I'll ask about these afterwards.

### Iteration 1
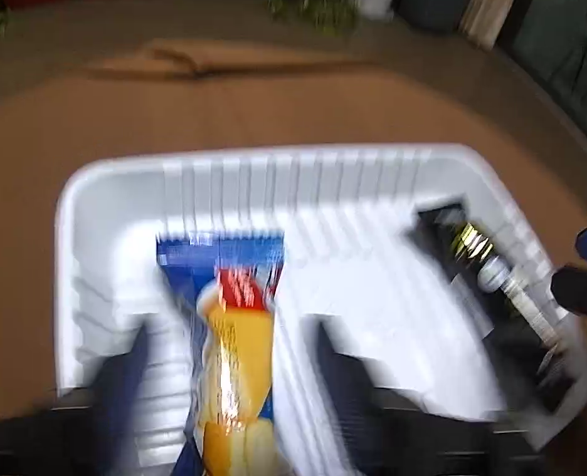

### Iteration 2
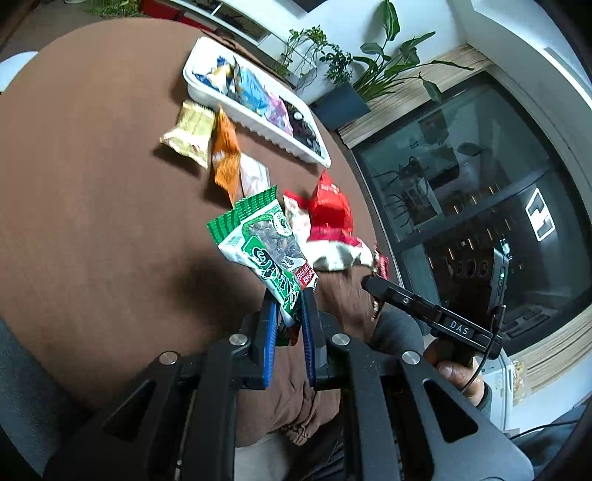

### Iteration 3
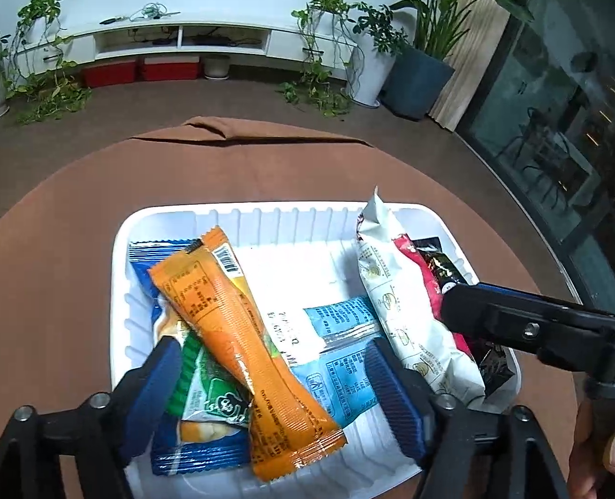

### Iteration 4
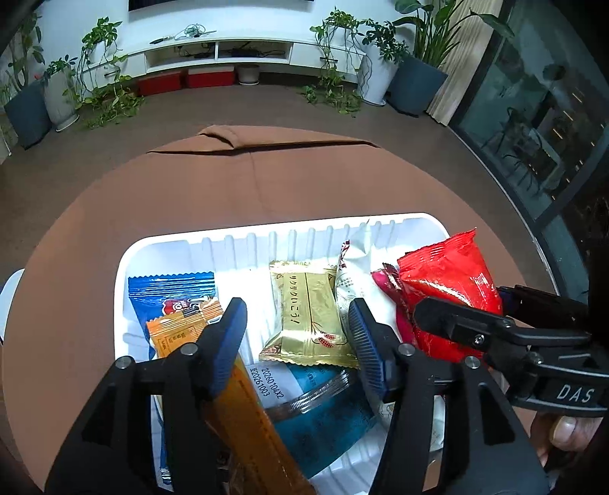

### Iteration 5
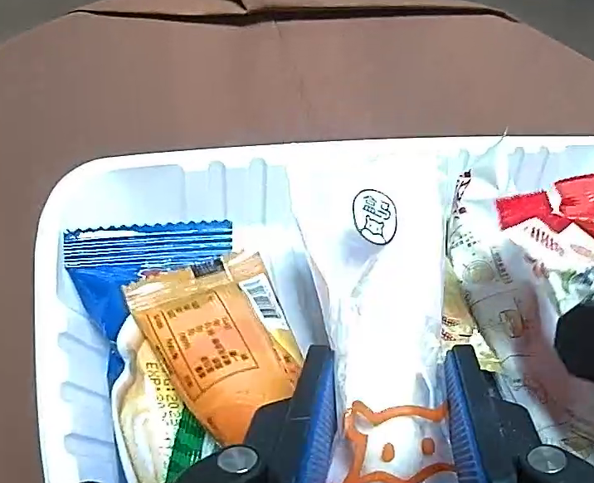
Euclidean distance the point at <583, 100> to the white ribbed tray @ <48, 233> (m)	0.34
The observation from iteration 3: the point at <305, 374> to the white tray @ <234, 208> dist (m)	0.11
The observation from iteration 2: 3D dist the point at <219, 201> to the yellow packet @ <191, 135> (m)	0.06
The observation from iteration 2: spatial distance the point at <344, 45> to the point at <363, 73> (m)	0.35
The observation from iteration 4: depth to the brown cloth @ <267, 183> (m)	0.24
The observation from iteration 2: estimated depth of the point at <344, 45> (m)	1.49
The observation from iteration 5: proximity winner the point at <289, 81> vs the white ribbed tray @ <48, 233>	white ribbed tray @ <48, 233>
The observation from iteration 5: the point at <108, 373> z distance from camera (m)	0.17
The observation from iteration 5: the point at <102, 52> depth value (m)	0.27
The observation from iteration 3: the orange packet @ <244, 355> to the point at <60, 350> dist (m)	0.12
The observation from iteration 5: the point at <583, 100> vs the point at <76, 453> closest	point at <76, 453>
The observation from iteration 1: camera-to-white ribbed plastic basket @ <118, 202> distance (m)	0.16
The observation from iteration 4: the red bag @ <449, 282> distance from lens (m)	0.12
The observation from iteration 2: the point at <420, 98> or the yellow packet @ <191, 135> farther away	point at <420, 98>
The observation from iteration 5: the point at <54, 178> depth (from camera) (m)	0.22
